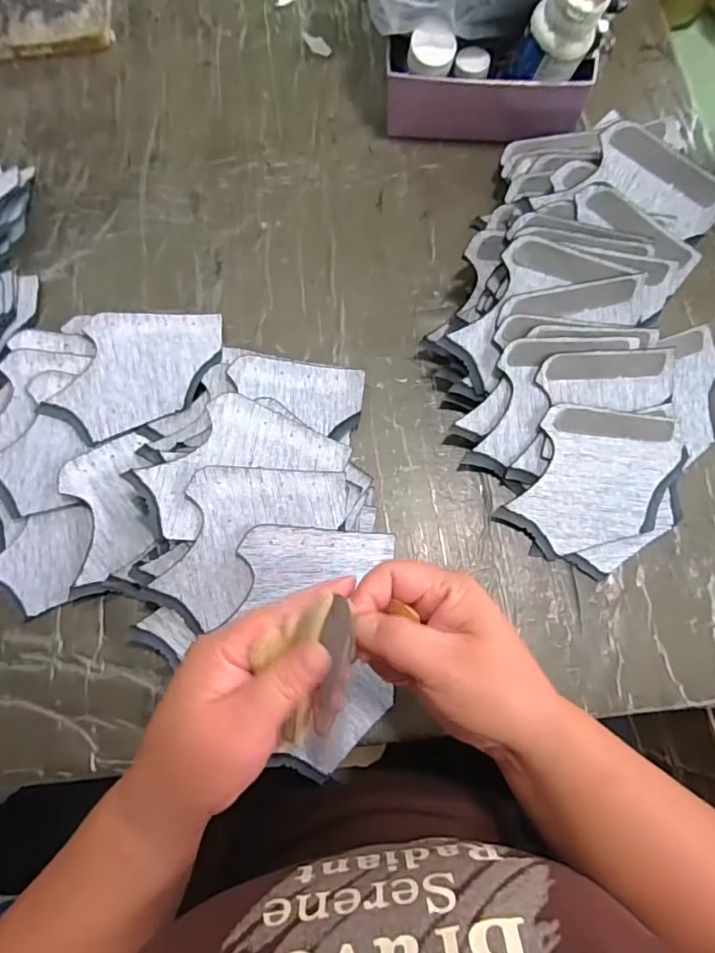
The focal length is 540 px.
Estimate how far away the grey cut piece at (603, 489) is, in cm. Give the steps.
Endpoints: (630, 413), (556, 558)
Physical size ~ 11.9 cm
Apparent size = sqrt((630 - 556)**2 + (558 - 413)**2) = 163 px
Depth = focal length * physical size / apparent size = 540 * 11.9 / 163 = 39.4 cm
